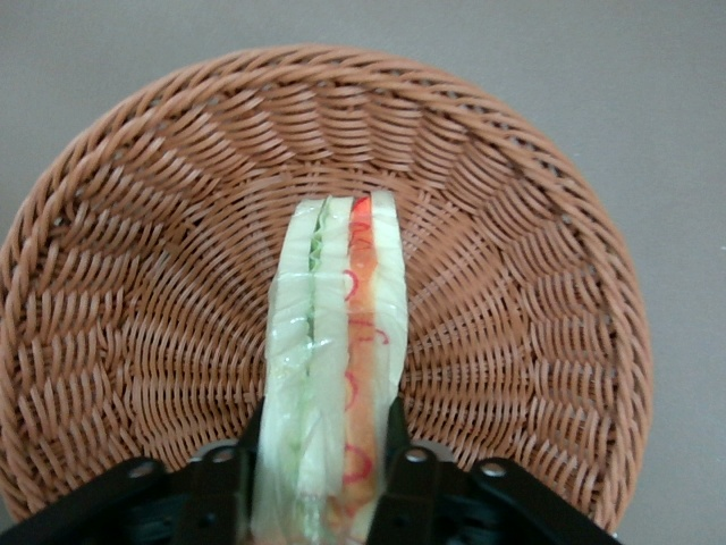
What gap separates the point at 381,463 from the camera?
0.415ft

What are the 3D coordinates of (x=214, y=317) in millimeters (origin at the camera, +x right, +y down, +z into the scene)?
(-80, 21, 233)

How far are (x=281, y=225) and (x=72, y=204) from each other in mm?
92

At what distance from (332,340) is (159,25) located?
0.203 m

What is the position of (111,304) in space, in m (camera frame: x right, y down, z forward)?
(-0.132, 0.014, 0.227)

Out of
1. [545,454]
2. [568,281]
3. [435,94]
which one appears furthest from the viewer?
[545,454]

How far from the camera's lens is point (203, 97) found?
180mm

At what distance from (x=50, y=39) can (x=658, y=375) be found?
378 mm

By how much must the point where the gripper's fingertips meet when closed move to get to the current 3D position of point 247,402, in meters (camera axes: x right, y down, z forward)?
(-0.051, 0.014, 0.072)

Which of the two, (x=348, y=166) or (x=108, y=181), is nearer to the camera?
(x=108, y=181)

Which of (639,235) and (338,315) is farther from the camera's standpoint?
(639,235)

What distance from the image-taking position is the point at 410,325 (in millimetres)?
231

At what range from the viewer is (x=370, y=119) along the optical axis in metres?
0.195

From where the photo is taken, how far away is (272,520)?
11.7 cm

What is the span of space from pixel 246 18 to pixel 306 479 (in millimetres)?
226

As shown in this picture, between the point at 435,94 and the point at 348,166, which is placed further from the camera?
the point at 348,166

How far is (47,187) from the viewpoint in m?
0.183

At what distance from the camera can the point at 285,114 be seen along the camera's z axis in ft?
0.641

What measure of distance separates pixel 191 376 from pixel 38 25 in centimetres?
20.2

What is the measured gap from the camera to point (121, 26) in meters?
0.231

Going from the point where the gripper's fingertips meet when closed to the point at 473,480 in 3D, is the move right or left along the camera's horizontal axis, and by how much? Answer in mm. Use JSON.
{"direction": "right", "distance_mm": 39}

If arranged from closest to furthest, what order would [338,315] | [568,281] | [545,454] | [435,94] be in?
[338,315], [435,94], [568,281], [545,454]

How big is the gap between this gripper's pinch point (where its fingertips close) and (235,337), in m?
0.094

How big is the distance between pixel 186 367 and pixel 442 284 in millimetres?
143

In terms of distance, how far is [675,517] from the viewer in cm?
25.4

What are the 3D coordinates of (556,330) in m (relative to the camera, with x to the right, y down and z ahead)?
(0.093, 0.026, 0.215)

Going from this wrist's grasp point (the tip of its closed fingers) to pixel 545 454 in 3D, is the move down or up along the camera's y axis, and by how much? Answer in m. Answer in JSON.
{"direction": "down", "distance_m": 0.036}
